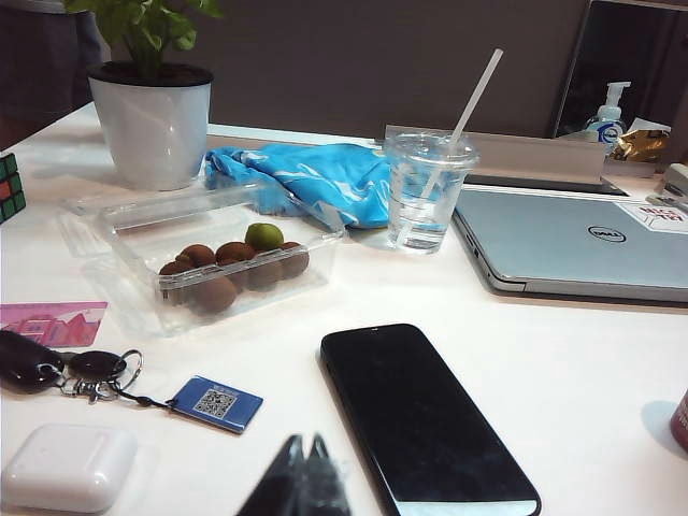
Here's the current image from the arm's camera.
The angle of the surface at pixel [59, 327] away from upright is 89 degrees.
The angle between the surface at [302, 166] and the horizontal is 3 degrees.
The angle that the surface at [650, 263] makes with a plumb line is 90 degrees.
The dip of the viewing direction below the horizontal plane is 29 degrees.
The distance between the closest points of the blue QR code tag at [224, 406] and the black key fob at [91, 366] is 43 millimetres.
